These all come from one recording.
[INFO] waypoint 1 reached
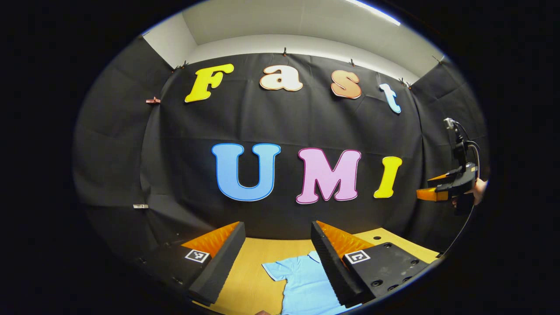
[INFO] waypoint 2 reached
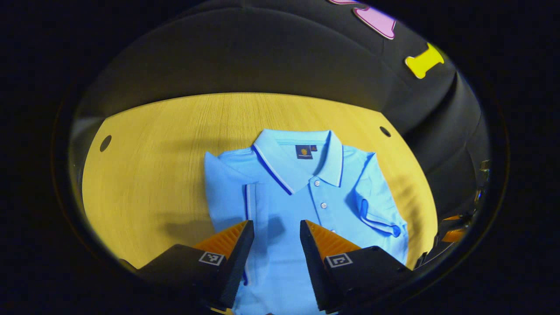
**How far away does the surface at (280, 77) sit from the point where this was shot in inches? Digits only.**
10.3

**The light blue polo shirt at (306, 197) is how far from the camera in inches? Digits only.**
7.2

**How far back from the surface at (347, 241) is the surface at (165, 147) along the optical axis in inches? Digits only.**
3.7

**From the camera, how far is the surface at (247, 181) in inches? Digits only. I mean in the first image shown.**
25.3

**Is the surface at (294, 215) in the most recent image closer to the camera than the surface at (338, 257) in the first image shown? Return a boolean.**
False

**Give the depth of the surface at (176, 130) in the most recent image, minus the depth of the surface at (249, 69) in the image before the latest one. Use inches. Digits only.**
-18.0

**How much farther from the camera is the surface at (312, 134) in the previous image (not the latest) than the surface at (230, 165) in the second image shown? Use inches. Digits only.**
18.6

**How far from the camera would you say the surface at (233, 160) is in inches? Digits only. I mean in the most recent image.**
7.6

